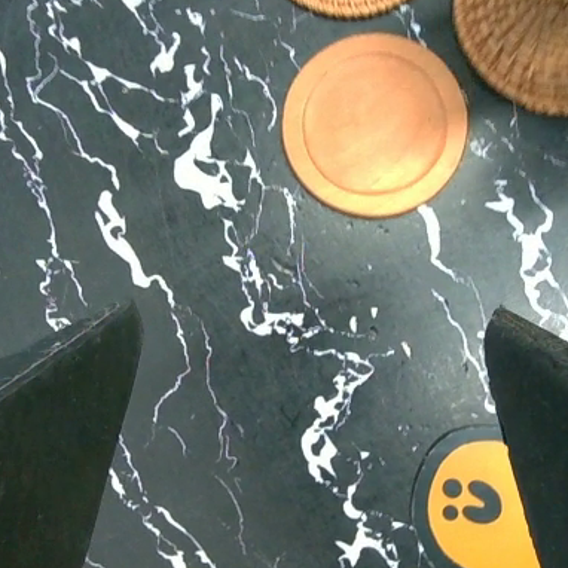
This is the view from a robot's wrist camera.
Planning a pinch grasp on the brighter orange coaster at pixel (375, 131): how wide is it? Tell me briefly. To grasp the brighter orange coaster at pixel (375, 131), the gripper must open about 3.5 in.
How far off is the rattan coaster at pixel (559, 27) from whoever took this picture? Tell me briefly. The distance between the lens and the rattan coaster at pixel (559, 27) is 11.0 in.
